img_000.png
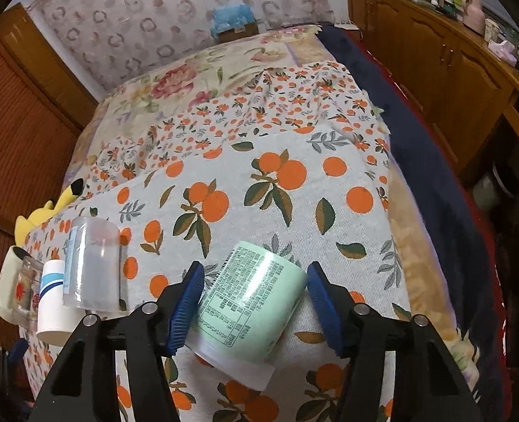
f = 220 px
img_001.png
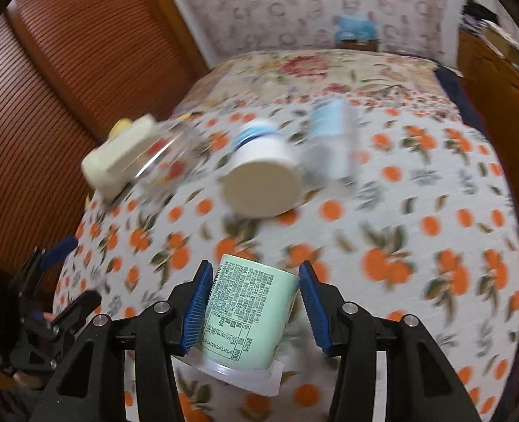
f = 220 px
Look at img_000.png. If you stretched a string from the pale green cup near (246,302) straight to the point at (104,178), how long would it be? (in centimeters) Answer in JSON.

{"answer_cm": 74}

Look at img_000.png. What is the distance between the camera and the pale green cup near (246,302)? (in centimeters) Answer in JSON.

{"answer_cm": 9}

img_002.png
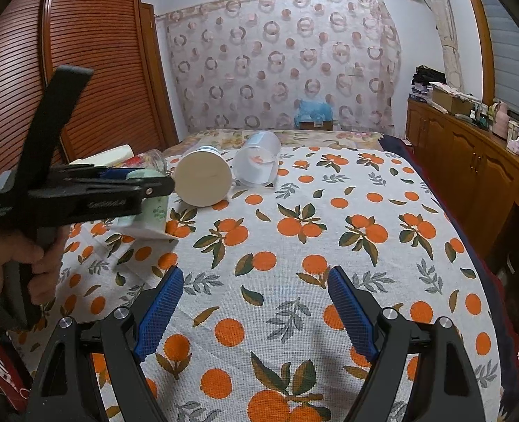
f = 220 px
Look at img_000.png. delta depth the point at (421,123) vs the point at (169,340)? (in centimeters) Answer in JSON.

{"answer_cm": 40}

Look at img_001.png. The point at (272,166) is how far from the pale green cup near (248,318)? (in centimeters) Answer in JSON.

{"answer_cm": 11}

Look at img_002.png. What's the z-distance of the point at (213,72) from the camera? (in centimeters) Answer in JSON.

{"answer_cm": 183}

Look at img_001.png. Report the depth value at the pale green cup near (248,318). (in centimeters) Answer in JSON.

{"answer_cm": 9}

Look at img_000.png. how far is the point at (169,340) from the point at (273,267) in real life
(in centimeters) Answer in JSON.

{"answer_cm": 6}

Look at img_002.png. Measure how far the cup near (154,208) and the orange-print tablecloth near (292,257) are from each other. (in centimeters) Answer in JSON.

{"answer_cm": 14}

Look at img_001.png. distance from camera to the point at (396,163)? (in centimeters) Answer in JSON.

{"answer_cm": 19}

